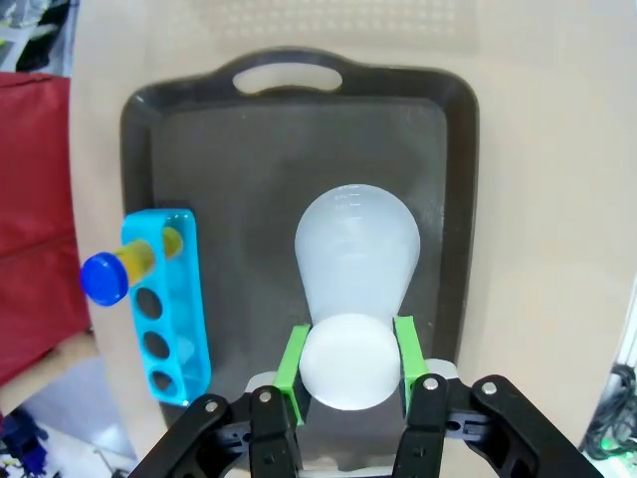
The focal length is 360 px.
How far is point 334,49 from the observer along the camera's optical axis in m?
0.26

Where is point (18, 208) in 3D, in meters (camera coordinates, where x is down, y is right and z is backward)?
(-0.037, -0.312, -0.277)

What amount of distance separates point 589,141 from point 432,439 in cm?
31.2

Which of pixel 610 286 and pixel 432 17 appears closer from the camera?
pixel 432 17

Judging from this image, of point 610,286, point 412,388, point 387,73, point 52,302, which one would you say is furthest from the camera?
point 52,302

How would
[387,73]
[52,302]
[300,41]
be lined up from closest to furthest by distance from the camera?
[387,73]
[300,41]
[52,302]

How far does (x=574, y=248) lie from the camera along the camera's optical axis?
278 mm

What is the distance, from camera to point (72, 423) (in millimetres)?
1693

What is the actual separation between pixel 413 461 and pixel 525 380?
12.56 inches

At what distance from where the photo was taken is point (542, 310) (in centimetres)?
29.5

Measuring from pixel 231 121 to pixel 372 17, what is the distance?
14.5 centimetres

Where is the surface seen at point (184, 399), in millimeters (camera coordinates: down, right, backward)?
(137, -121, -285)

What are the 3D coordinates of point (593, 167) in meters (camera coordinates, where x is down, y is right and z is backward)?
(-0.070, 0.249, -0.259)

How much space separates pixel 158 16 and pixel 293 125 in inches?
6.84

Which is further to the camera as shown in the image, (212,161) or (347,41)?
(212,161)

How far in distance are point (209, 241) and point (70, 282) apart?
0.22 m

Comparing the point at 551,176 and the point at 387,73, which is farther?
the point at 551,176

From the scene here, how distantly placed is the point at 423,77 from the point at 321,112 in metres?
0.08

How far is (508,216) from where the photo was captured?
0.915ft

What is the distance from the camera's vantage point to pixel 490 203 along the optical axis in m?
0.28

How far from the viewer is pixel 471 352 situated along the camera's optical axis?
1.021 feet

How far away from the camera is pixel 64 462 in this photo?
1.86 meters

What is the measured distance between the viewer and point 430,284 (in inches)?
11.57
